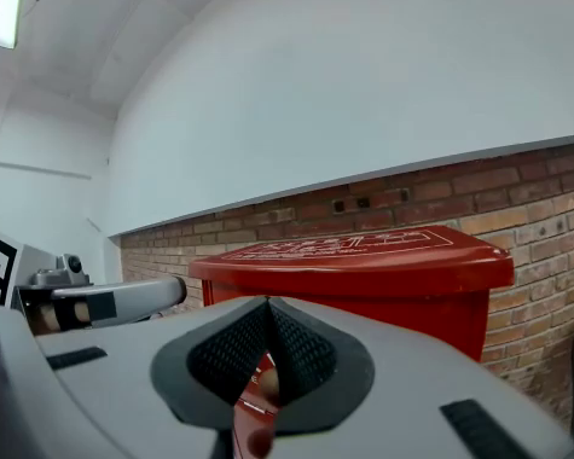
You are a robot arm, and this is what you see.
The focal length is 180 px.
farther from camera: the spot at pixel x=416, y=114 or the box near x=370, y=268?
The spot at pixel x=416, y=114
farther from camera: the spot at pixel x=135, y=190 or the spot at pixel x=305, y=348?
The spot at pixel x=135, y=190
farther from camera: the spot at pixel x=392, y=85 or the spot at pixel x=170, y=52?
The spot at pixel x=170, y=52
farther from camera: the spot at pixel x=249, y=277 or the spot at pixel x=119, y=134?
The spot at pixel x=119, y=134
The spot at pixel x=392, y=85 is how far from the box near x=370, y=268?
About 0.490 meters
